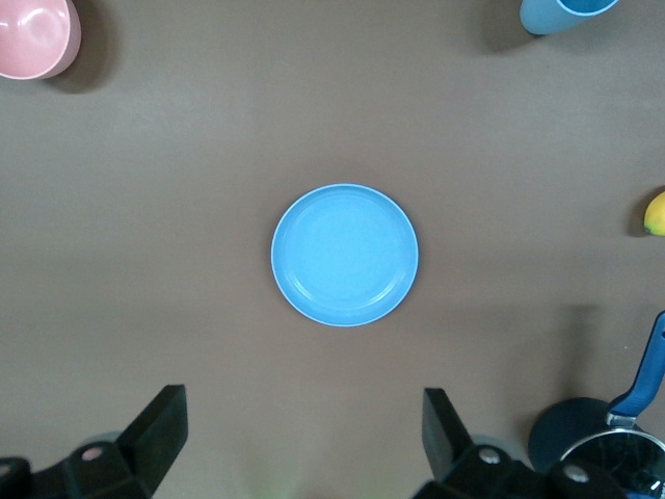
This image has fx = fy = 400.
[request] Does the blue handle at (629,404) appear somewhere other than right of the photo's centre?
(a) yes
(b) no
[reply] (b) no
[request] If this picture were projected onto a screen, which side would the blue cup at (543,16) be on for the audience in front: left or right?
(a) right
(b) left
[reply] (a) right
[request] In a coordinate system for this image where y increases upward, would the blue cup get a lower y value than the blue handle?
(a) no
(b) yes
[reply] (a) no
